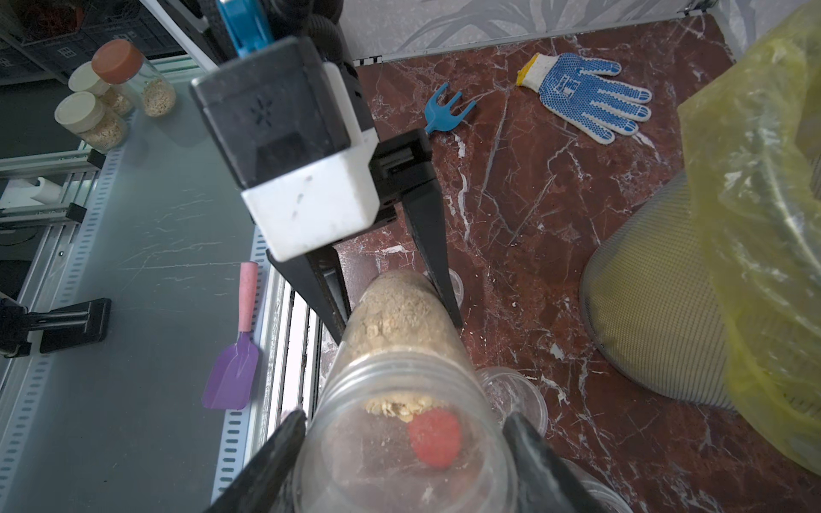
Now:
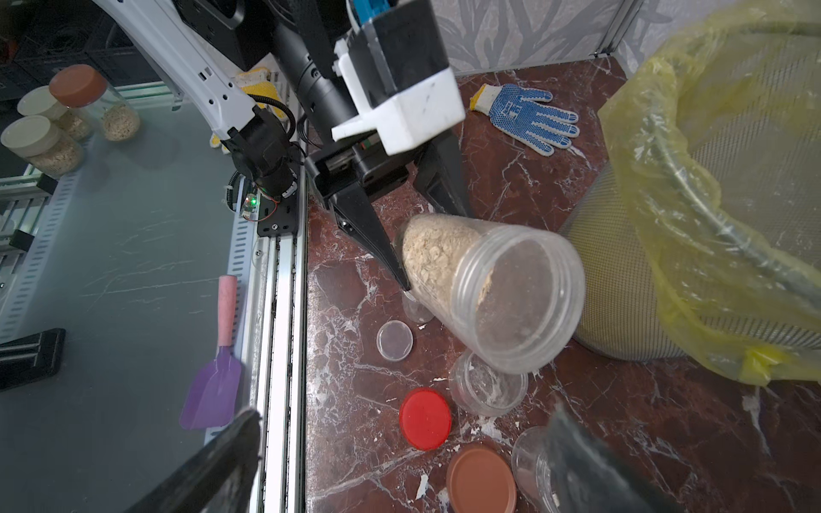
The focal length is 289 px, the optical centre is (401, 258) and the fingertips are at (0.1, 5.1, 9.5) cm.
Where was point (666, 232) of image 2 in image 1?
[756, 291]
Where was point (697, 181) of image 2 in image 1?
[817, 236]
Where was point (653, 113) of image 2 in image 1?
[763, 127]
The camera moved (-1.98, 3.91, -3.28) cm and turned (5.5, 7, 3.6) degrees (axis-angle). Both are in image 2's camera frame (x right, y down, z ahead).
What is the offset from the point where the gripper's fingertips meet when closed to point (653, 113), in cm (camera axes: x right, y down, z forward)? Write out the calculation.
Same point in image 1: (763, 127)
Lens distortion: small, but non-square pixels can throw off triangulation
Depth by eye: about 21.0 cm
Right of the camera: about 18.4 cm
Down from the camera: about -9.8 cm
Offset = (right, down, depth) - fingertips = (18.4, -9.8, 21.0) - (0.1, 5.1, 9.5) = (18.3, -14.9, 11.5) cm
If I closed now, would that point be between the fingertips? no
